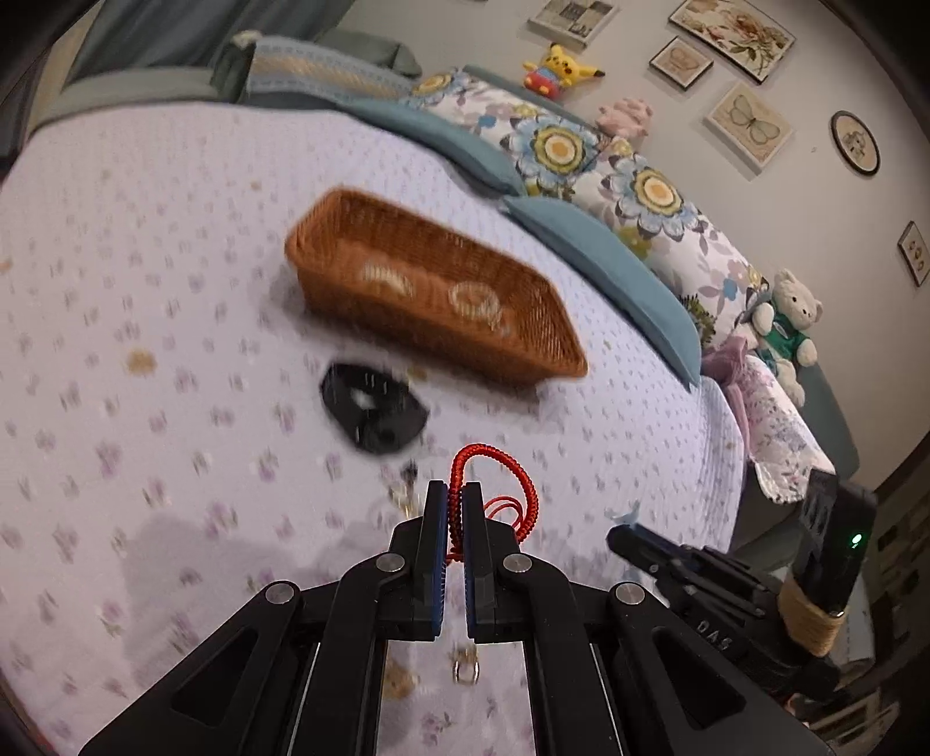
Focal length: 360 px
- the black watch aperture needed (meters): 0.070
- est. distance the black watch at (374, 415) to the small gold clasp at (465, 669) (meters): 0.151
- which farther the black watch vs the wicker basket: wicker basket
